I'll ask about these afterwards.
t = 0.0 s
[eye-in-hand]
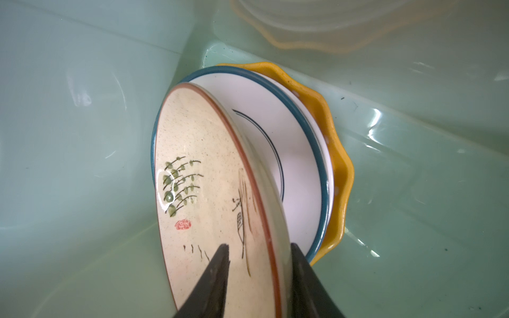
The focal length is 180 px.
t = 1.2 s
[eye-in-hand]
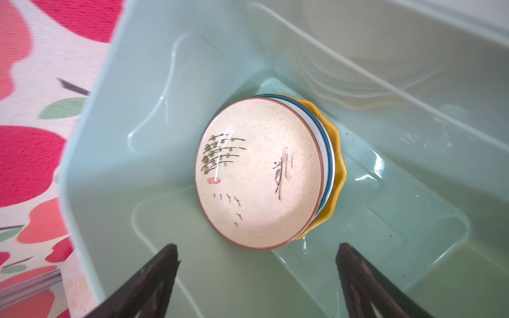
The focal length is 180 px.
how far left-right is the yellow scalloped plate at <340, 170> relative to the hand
10 centimetres to the right
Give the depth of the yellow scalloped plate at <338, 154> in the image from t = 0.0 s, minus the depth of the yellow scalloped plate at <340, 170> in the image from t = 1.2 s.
-9 centimetres
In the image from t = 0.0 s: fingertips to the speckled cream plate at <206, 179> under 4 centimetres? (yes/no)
no
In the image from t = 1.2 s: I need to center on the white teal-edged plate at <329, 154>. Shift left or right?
right
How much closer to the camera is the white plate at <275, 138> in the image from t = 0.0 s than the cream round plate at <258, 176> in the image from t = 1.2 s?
13 centimetres
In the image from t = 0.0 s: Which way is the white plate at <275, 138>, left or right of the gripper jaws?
right
